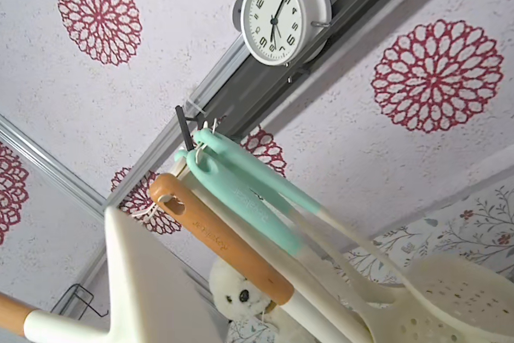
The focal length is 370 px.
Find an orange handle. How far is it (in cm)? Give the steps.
Location: (169, 192)
Edges: (154, 180), (289, 299)
Span in pixels = sqrt((289 - 154)**2 + (299 - 180)**2) = 180 px
True span ~ 12.7 cm
Distance = focal length * true span / span in pixels = 370 * 12.7 / 180 = 26.1 cm
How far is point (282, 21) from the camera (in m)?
0.462
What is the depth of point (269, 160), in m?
0.736
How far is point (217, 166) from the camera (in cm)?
25.9
